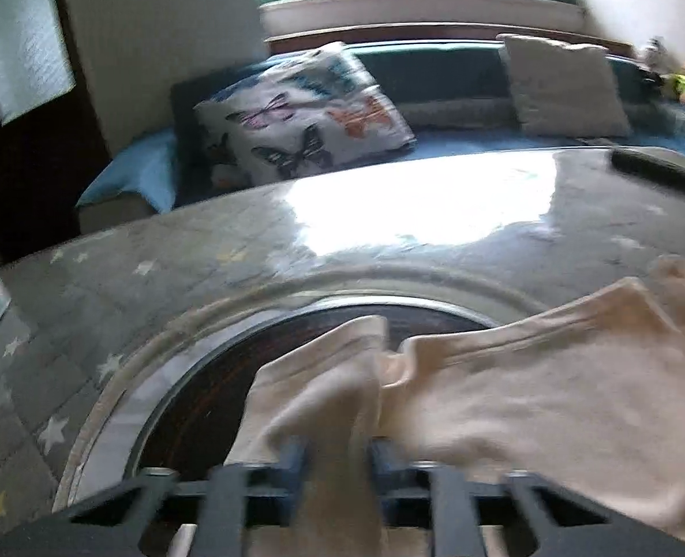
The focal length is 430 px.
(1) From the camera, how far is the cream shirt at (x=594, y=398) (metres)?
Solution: In this image, the depth of the cream shirt at (x=594, y=398) is roughly 0.182m.
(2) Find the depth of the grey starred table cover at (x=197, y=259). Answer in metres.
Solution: The depth of the grey starred table cover at (x=197, y=259) is 0.347m.
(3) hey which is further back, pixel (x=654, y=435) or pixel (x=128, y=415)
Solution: Given pixel (x=654, y=435) and pixel (x=128, y=415), the farther one from the lens is pixel (x=128, y=415).
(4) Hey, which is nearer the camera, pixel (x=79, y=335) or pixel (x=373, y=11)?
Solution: Of pixel (x=79, y=335) and pixel (x=373, y=11), the one in front from the camera's view is pixel (x=79, y=335).
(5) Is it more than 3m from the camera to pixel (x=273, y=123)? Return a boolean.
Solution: false
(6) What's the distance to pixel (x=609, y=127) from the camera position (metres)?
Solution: Along the camera's viewing axis, pixel (x=609, y=127) is 1.593m out.
